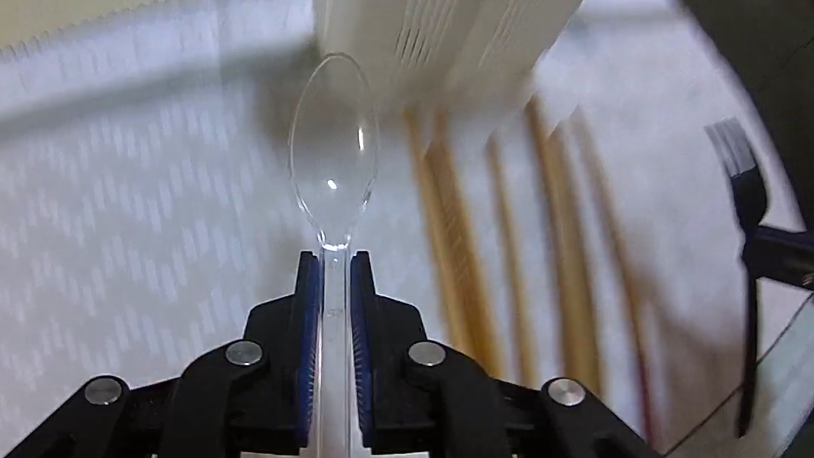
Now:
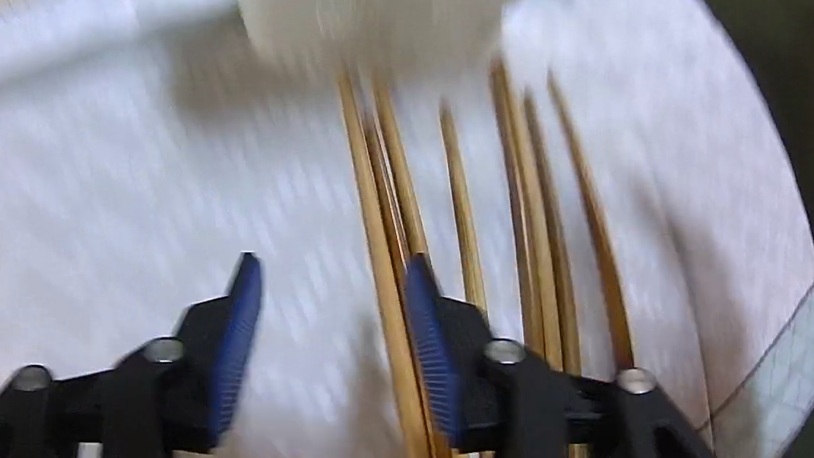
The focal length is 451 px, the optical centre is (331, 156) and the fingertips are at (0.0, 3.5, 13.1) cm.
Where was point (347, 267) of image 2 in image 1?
[416, 277]
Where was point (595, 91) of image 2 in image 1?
[615, 126]
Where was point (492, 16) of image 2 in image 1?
[530, 61]
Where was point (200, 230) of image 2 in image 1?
[289, 242]
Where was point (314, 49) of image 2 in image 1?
[386, 88]
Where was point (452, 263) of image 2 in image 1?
[498, 273]
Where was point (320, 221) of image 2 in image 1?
[393, 237]
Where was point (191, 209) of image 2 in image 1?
[282, 223]
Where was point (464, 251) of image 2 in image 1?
[510, 263]
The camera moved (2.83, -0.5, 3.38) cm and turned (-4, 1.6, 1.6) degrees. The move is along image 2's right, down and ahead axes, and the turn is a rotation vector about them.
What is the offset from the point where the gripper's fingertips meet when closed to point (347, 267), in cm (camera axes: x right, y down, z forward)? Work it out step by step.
Match in image 1: (416, 277)
Lens distortion: small
Corrected for the turn = (416, 277) rotated by (4, -1.6, -1.6) degrees = (405, 241)
Shift in x = 405 - 347 = 58 px
Pixels from centre = 405 - 331 = 74 px
Depth = (focal length * move right - pixels from centre * move ahead) / shift = (451 * 2.83 - 74 * 3.38) / 58 = (1276.33 - 250.12) / 58 = 1026.21 / 58 = 17.7 cm
Right of the camera = (x - centre x) * depth / focal length = (347 - 331) * 17.7 / 451 = 0.6 cm
Down from the camera = (y - centre y) * depth / focal length = (267 - 156) * 17.7 / 451 = 4.4 cm
Offset = (right, down, depth) - fingertips = (0.6, 4.4, 17.7) - (0.0, 3.5, 13.1) = (0.6, 0.9, 4.6) cm
Between the fingers? no
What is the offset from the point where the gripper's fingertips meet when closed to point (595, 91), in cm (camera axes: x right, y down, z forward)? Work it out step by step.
Match in image 1: (615, 126)
Lens distortion: too large to triangulate
Depth by eye: about 21.7 cm
Right of the camera: about 14.6 cm
Down from the camera: about -3.6 cm
Offset = (right, down, depth) - fingertips = (14.6, -3.6, 21.7) - (0.0, 3.5, 13.1) = (14.6, -7.1, 8.6) cm
Between the fingers? no
